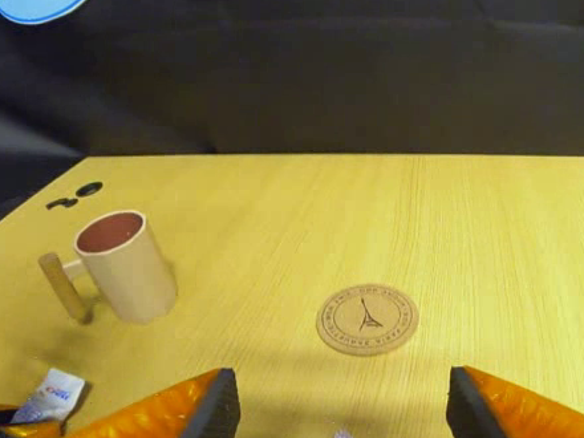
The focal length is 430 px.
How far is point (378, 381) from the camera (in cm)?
28.4
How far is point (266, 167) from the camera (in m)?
0.629
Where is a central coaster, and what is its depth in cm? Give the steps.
Location: (366, 320)
Edges: (317, 320), (417, 320)
Apparent span = 417 - 317 = 100 px
Real span ~ 8.4 cm
Depth = focal length * real span / apparent span = 430 * 8.4 / 100 = 36.1 cm
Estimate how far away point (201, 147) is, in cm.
68.8
